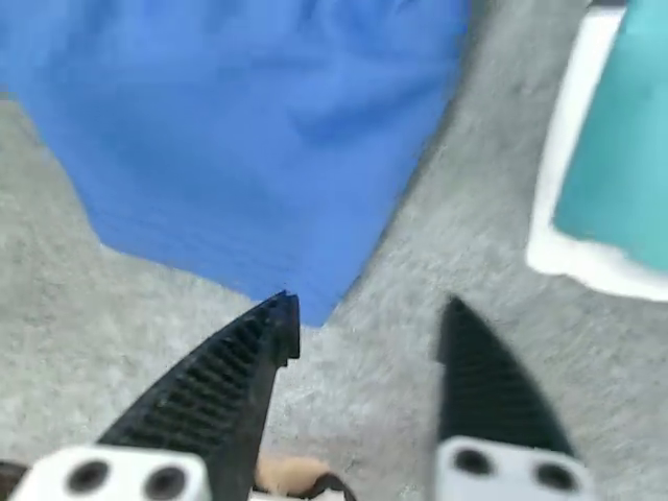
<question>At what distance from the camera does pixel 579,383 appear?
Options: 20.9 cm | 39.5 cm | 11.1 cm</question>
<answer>20.9 cm</answer>
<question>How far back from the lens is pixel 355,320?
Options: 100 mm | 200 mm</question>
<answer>200 mm</answer>
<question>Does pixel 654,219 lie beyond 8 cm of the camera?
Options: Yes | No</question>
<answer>Yes</answer>
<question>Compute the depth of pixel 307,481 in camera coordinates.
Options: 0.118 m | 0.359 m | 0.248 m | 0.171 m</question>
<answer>0.248 m</answer>
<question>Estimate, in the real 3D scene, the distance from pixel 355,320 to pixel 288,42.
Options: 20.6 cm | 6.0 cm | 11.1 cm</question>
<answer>11.1 cm</answer>
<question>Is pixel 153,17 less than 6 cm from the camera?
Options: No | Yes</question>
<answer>No</answer>
